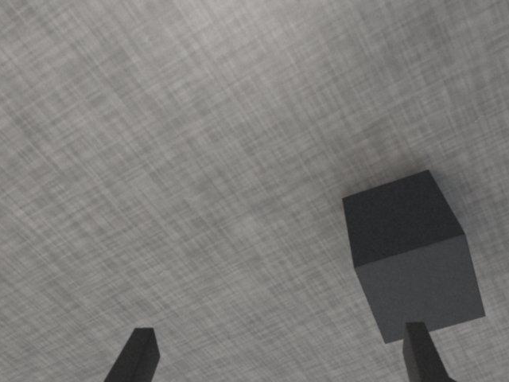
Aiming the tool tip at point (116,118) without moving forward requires 11.9 centimeters to the left and 0.1 centimeters up.
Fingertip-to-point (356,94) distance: 20.2 centimeters.
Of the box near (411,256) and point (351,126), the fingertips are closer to the box near (411,256).
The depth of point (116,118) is 30.4 centimeters.
